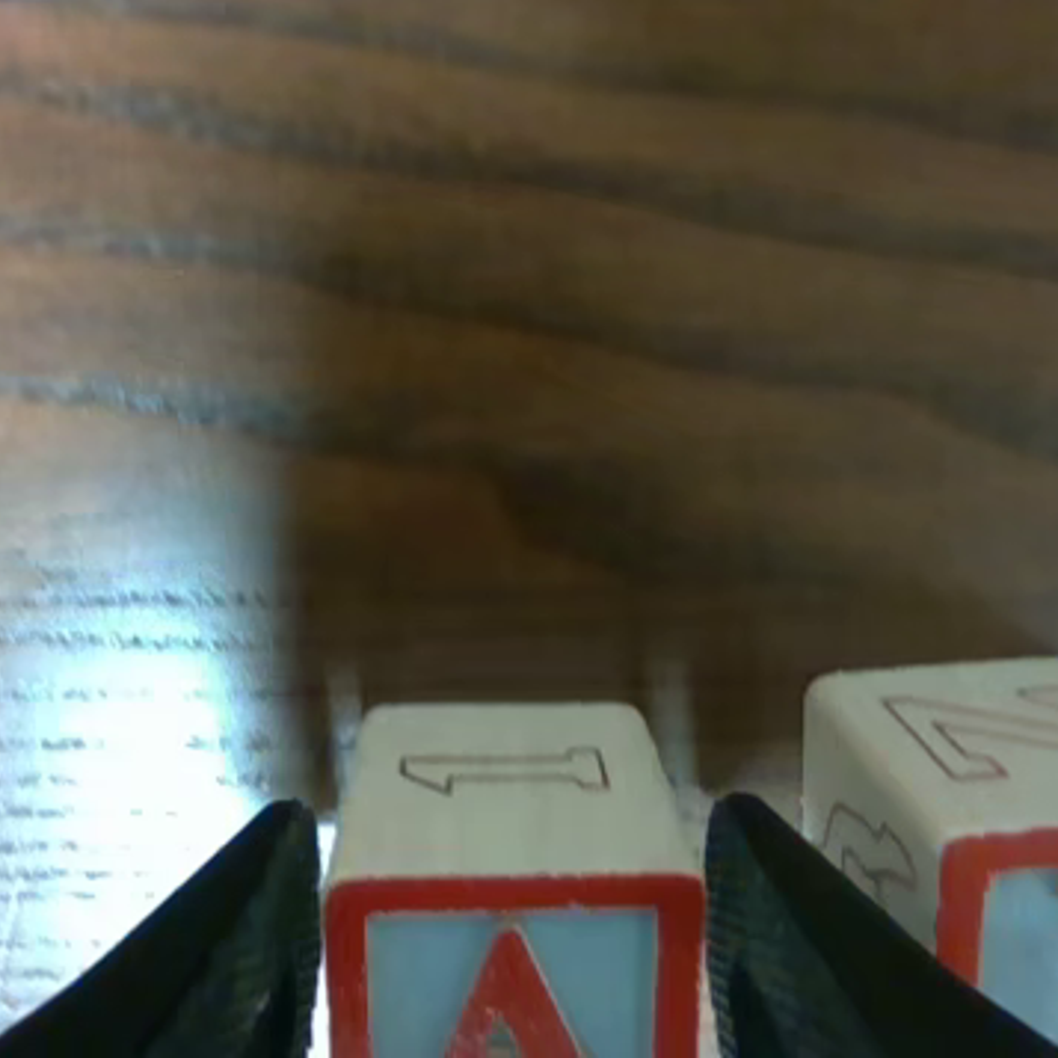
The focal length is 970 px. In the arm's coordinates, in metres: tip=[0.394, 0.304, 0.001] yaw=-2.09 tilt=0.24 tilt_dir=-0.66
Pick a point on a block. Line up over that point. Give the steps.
Block: at (1053, 834)
Where the gripper would land: (498, 872)
Offset right in the picture ~ 0.042 m
Offset up in the picture ~ 0.015 m
Picture right, in the arm's axes = (cos(yaw), sin(yaw)) = (cos(-2.09), sin(-2.09)) = (-0.496, -0.868)
Picture up, in the arm's axes = (-sin(yaw), cos(yaw)) = (0.868, -0.496)
Move = offset right * picture right + offset up * picture up = 0.042 * (-0.496, -0.868) + 0.015 * (0.868, -0.496) = (-0.008, -0.044) m
Target = tip + move = (0.394, 0.304) + (-0.008, -0.044) = (0.386, 0.260) m
Distance to move = sqrt((-0.008)**2 + (-0.044)**2) = 0.045 m
Lined up before moving (within 0.02 m)? 0.045 >= 0.02, so no
